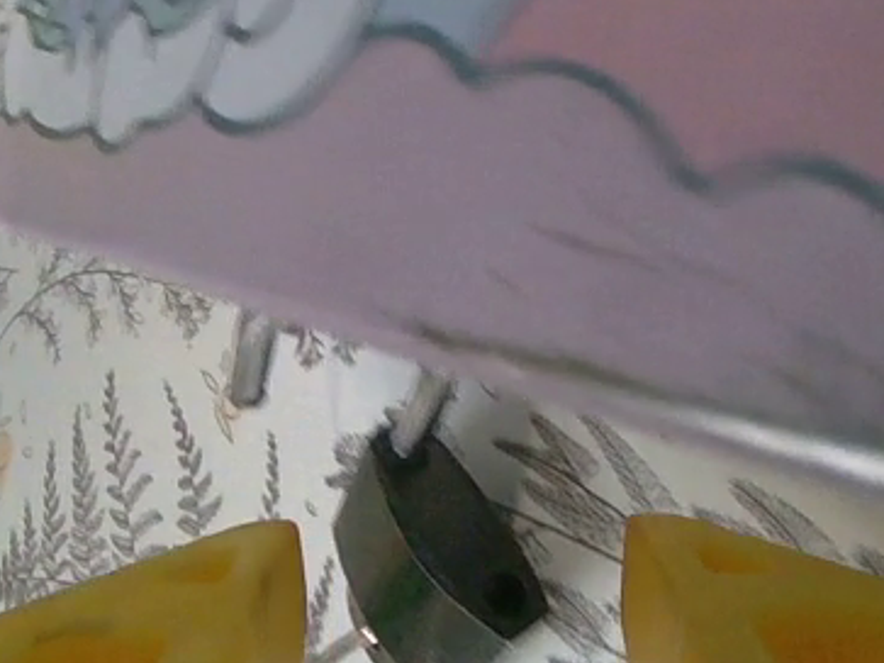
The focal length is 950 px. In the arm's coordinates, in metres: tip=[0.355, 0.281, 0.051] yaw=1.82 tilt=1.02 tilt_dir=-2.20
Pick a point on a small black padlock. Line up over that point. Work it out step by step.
Small black padlock: pixel (434, 571)
Where the gripper would land: (674, 543)
Error right in the picture ≈ -0.022 m
Error up in the picture ≈ -0.003 m
Picture right, in the arm's axes = (cos(yaw), sin(yaw)) = (cos(1.82), sin(1.82)) = (-0.247, 0.969)
Picture up, in the arm's axes = (-sin(yaw), cos(yaw)) = (-0.969, -0.247)
Move = error right · picture right + error up · picture up = -0.022 · (-0.247, 0.969) + (-0.003) · (-0.969, -0.247) = (0.008, -0.021) m
Target = tip + move = (0.355, 0.281) + (0.008, -0.021) = (0.363, 0.260) m
Distance to move = √(0.008² + (-0.021)²) = 0.022 m
Lined up already (within 0.02 m)? 0.022 ≥ 0.02, so no
